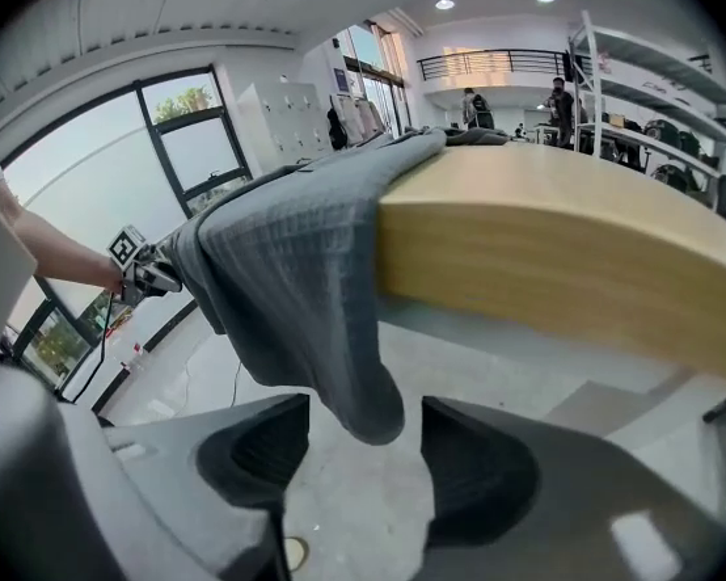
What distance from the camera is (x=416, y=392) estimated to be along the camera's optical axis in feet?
2.307

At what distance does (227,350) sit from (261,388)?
1.617 feet

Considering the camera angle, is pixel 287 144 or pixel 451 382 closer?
pixel 451 382

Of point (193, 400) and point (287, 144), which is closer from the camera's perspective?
point (193, 400)

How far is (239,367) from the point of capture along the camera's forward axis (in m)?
1.034

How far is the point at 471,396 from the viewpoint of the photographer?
2.088 feet

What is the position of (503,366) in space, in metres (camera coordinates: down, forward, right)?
(0.313, 0.692, 0.594)

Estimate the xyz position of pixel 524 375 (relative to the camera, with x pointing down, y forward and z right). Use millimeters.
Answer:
(342, 633, 666)

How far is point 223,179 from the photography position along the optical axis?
6.449 feet

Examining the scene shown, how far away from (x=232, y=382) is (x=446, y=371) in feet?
3.760

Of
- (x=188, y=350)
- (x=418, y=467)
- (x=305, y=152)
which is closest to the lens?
(x=418, y=467)

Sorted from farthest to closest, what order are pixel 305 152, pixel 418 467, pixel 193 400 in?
1. pixel 305 152
2. pixel 193 400
3. pixel 418 467

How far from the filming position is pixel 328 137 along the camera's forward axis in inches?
88.15

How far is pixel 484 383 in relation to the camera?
2.168 feet

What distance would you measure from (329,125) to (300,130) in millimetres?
984

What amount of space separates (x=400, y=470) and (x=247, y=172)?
3.158 meters

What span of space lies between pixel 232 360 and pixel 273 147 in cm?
207.2

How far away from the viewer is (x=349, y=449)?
57.9 centimetres

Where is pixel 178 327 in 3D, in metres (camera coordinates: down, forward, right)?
(0.349, 1.558, -1.878)

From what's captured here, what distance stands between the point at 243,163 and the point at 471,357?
3.075m

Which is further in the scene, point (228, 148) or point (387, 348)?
point (228, 148)

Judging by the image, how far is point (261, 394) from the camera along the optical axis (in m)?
0.876

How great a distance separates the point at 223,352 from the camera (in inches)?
46.01
